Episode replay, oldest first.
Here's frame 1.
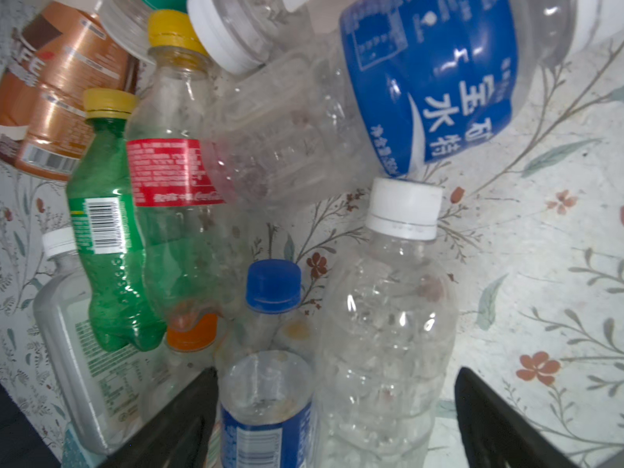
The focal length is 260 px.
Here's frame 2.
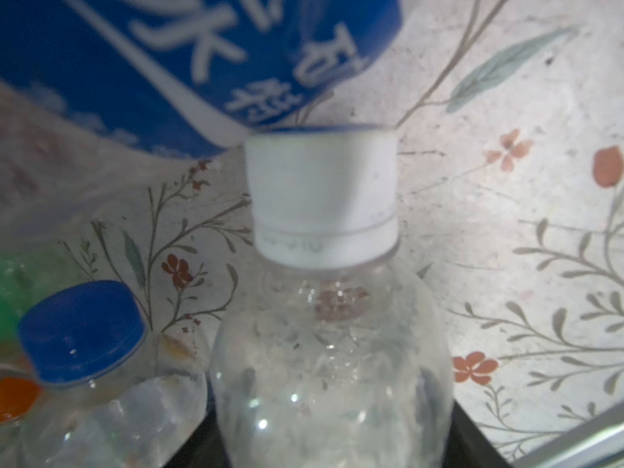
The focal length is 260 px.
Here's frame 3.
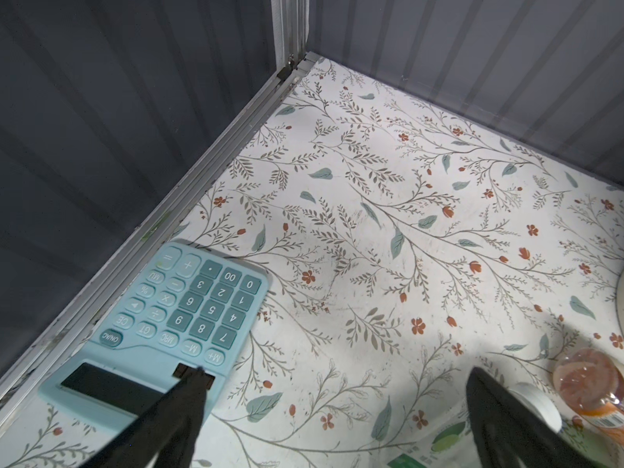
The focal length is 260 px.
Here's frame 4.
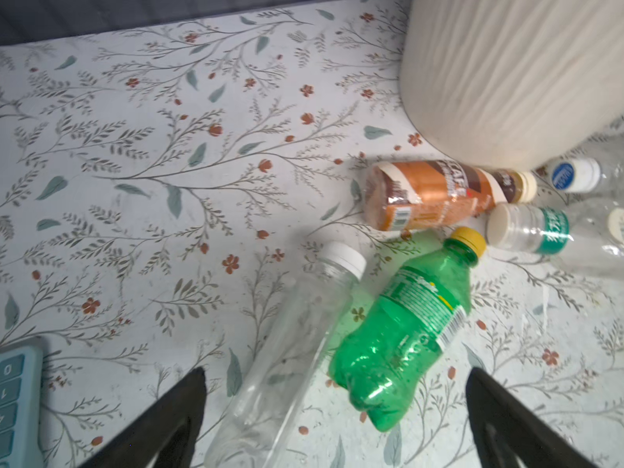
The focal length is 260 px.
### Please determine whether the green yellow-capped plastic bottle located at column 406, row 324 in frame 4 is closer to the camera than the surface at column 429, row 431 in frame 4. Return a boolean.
true

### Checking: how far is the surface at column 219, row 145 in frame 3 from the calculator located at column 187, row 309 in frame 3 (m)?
0.257 m

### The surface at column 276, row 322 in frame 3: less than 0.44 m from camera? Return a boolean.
true

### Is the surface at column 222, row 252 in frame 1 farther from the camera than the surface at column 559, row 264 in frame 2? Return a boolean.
true

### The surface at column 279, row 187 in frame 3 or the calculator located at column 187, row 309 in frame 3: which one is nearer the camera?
the calculator located at column 187, row 309 in frame 3

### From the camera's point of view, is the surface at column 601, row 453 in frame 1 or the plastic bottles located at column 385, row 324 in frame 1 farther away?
the surface at column 601, row 453 in frame 1

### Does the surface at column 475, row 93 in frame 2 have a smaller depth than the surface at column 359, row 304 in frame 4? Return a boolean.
true

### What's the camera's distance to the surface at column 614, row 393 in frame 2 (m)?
0.090 m

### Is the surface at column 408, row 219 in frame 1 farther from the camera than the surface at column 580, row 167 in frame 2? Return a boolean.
true

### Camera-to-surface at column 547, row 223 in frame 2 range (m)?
0.075 m

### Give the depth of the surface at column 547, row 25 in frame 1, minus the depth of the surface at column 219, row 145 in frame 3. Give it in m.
-0.346 m

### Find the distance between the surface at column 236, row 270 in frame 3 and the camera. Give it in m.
0.279 m

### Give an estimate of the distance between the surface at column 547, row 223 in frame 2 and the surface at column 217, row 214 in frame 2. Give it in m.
0.114 m

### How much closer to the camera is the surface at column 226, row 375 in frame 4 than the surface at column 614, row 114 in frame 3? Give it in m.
0.103 m

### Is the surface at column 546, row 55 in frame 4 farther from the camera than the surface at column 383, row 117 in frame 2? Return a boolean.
true

